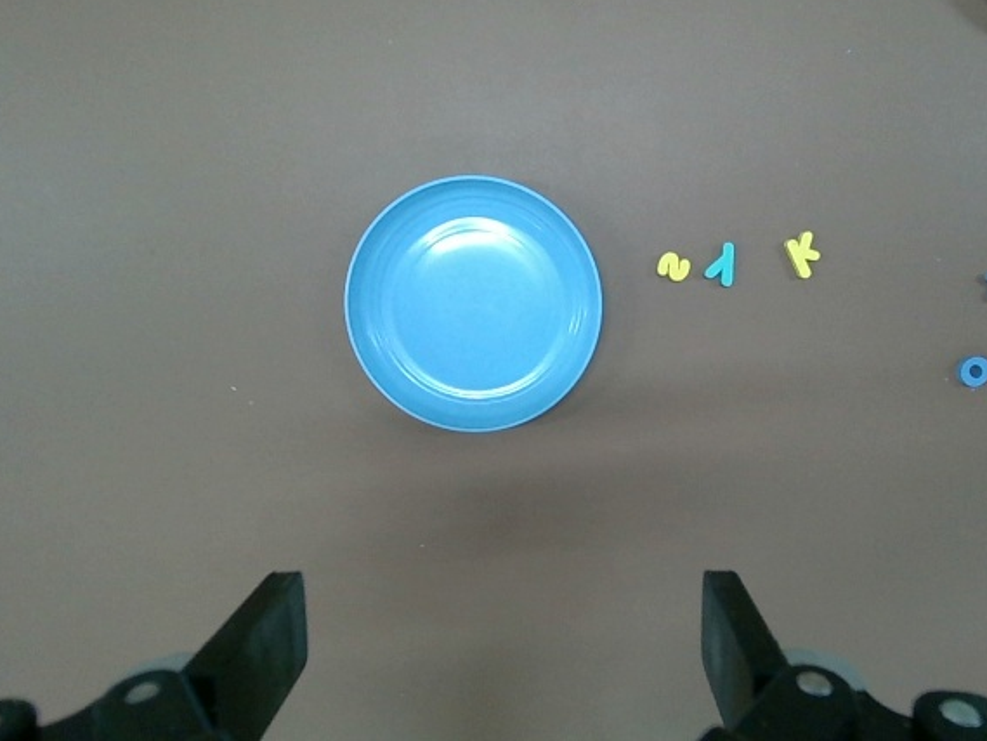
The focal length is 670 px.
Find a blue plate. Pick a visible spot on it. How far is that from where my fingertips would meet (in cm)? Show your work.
Where the fingertips would meet: pixel (506, 586), depth ~ 16.4 cm
Blue plate: pixel (476, 306), depth ~ 53.4 cm
Forward = object depth - fingertip depth = 53.4 - 16.4 = 37.0 cm
Right of the fingertips ~ -4.7 cm
Down from the fingertips ~ -8.3 cm
Total distance = sqrt(forward**2 + right**2 + down**2) = sqrt(37.0**2 + (-4.7)**2 + (-8.3)**2) = 38.2 cm
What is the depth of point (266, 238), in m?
0.532
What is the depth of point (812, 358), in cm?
54.8
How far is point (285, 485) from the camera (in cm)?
55.7
